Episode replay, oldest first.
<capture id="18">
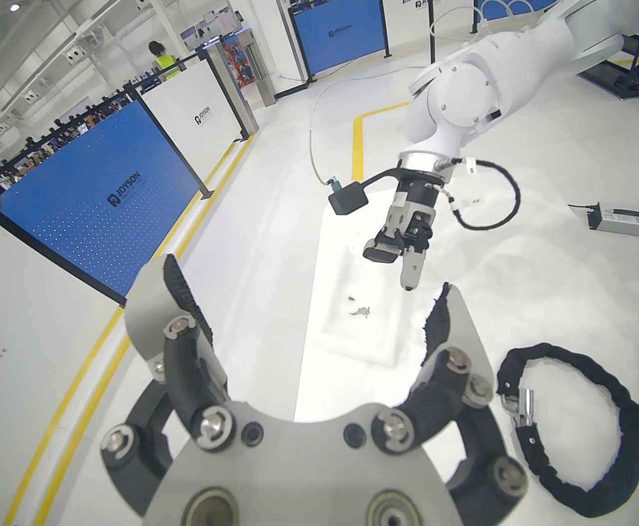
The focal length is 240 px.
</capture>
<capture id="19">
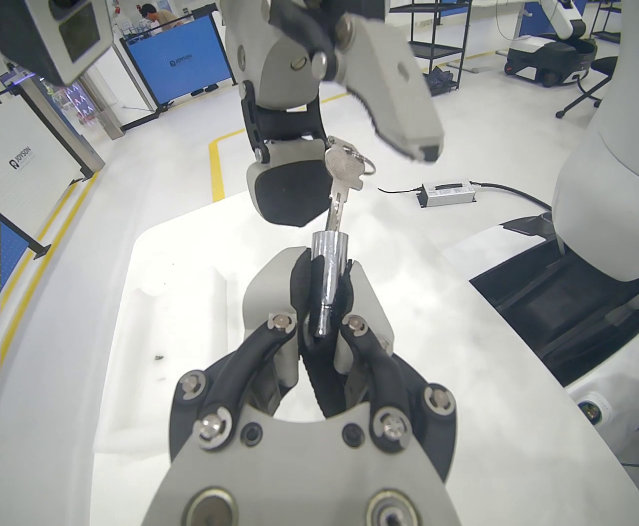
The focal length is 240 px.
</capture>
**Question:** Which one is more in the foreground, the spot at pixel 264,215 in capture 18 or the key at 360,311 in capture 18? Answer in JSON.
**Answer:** {"result": "key at 360,311 in capture 18"}

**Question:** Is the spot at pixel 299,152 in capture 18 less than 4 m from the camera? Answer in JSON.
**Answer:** {"result": true}

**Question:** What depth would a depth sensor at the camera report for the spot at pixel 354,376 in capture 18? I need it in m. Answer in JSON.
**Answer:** {"result_m": 0.44}

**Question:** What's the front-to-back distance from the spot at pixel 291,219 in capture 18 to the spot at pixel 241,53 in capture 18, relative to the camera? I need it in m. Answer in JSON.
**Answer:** {"result_m": 2.01}

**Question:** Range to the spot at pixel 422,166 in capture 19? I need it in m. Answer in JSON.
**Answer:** {"result_m": 1.59}

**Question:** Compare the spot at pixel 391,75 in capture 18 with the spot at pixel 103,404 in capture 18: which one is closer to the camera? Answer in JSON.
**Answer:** {"result": "spot at pixel 103,404 in capture 18"}

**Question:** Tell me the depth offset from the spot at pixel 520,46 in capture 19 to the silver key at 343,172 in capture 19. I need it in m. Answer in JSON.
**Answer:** {"result_m": -1.78}

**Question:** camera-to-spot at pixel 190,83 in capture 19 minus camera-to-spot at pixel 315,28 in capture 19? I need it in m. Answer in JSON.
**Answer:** {"result_m": 3.98}

